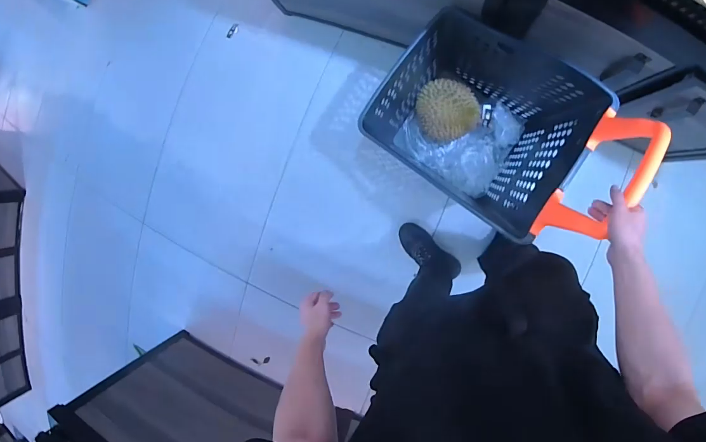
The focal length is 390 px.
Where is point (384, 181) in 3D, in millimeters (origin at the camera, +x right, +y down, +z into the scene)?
(106, -135, 1330)

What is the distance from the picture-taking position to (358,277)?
1.37m

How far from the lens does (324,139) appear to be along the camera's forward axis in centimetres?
137.1

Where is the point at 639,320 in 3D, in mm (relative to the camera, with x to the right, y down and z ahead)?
(328, 123, 356)

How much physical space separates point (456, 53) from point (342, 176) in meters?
0.57

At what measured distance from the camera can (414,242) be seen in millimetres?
1282

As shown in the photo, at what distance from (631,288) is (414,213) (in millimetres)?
939

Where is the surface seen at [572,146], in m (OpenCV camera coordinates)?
(0.456, -0.158, 0.715)

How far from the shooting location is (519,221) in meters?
0.77

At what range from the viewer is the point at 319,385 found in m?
0.50

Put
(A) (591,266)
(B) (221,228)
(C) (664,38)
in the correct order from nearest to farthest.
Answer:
(C) (664,38)
(A) (591,266)
(B) (221,228)

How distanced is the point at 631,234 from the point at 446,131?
72.1cm

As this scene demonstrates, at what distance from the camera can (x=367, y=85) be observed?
1338mm

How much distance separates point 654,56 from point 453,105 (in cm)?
57.5

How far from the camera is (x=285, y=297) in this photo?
4.700ft

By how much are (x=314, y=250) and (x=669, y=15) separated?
49.70 inches

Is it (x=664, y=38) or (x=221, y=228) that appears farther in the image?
(x=221, y=228)

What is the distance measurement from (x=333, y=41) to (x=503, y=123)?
0.68 meters

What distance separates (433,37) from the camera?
861 mm

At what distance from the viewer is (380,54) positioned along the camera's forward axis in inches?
50.74

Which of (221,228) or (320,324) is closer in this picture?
(320,324)

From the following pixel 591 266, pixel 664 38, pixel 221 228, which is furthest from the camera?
pixel 221 228
